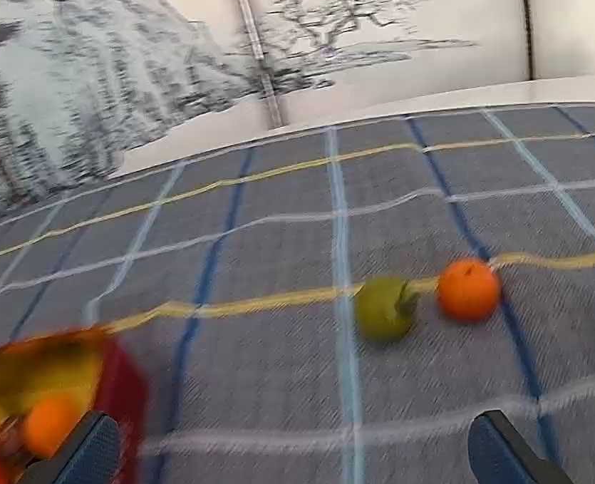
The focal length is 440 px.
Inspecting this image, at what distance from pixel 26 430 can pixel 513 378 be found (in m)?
0.286

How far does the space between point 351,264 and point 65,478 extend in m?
0.268

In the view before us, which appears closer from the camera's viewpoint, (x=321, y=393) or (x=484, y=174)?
(x=321, y=393)

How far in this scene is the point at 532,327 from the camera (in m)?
0.231

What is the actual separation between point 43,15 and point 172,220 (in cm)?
45.6

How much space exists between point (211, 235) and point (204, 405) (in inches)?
7.78

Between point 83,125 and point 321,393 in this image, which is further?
point 83,125

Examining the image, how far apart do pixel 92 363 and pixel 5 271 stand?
0.323 meters

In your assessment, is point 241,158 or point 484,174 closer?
point 484,174

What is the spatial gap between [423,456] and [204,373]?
14.1 cm

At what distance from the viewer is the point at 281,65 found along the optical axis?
27.45 inches

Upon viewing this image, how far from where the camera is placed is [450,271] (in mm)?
251

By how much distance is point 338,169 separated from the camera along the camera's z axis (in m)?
0.459

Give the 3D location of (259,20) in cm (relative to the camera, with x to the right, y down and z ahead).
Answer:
(-6.0, -36.5, 65.2)

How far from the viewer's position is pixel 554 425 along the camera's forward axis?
17.7cm

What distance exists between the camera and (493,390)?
0.671 feet

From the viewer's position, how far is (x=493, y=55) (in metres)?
0.694

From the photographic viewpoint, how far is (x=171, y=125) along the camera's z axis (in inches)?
27.99

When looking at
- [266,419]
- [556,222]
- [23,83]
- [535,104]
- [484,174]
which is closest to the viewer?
[266,419]

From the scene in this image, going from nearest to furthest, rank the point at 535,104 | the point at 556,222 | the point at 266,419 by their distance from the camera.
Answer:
the point at 266,419
the point at 556,222
the point at 535,104

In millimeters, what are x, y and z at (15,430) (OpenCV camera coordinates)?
(-183, 116, 219)

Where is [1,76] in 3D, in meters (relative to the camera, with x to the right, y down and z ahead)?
(-0.491, -0.294, 0.578)

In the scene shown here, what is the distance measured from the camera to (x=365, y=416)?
21.3 cm
